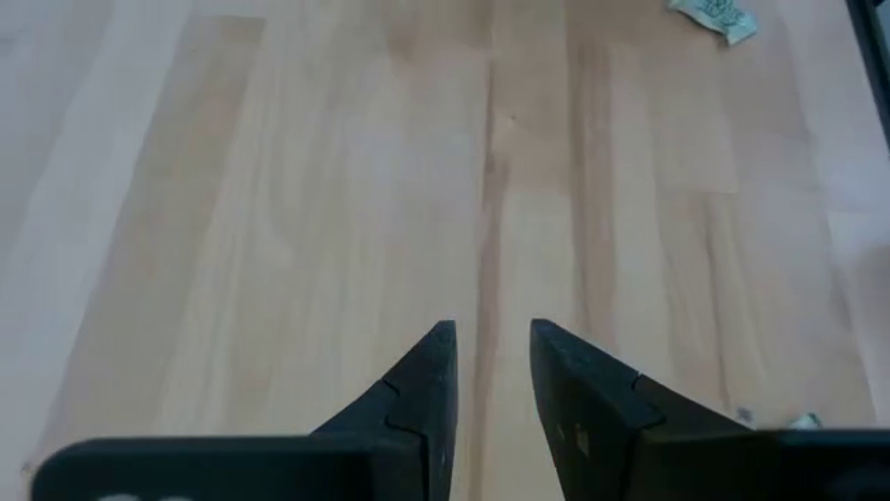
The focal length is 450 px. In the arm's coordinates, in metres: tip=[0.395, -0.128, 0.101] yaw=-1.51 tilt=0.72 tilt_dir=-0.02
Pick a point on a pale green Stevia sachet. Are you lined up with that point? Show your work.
Pale green Stevia sachet: pixel (725, 21)
Going straight down, the gripper lands at: (454, 379)
Gap right in the image ≈ 0.171 m
Gap up in the image ≈ 0.219 m
Image right, in the arm's axes = (cos(yaw), sin(yaw)) = (cos(-1.51), sin(-1.51)) = (0.061, -0.998)
Image up, in the arm's axes = (-sin(yaw), cos(yaw)) = (0.998, 0.061)
Move = gap right × image right + gap up × image up = 0.171 × (0.061, -0.998) + 0.219 × (0.998, 0.061) = (0.229, -0.157) m
New position = tip + move = (0.395, -0.128) + (0.229, -0.157) = (0.624, -0.285) m
Length of the move = √(0.229² + (-0.157)²) = 0.278 m
Lined up (within 0.02 m)? 0.278 ≥ 0.02, so no
